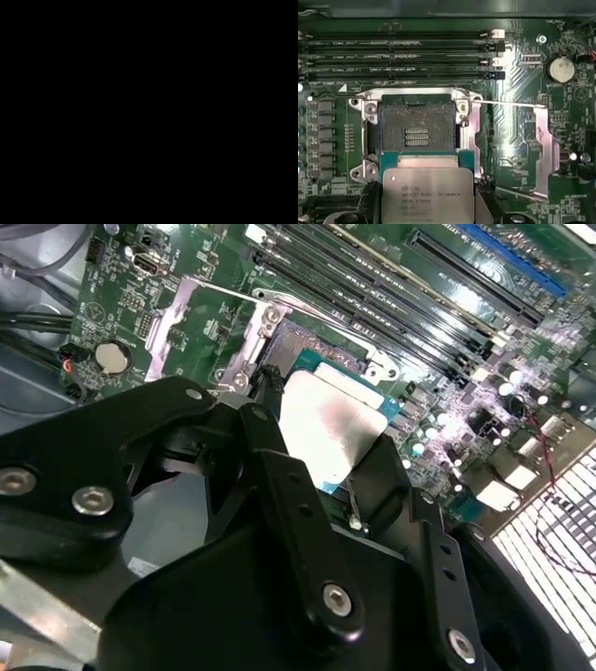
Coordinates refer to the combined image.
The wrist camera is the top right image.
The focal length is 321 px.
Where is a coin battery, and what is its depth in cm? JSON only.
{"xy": [560, 69], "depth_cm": 24.8}
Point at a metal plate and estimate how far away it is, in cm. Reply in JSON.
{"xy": [547, 145], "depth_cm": 19.9}
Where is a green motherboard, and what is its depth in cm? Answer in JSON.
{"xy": [514, 73], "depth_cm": 25.3}
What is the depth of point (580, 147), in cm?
25.6
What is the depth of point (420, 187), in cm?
14.9
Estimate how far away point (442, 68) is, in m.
0.248
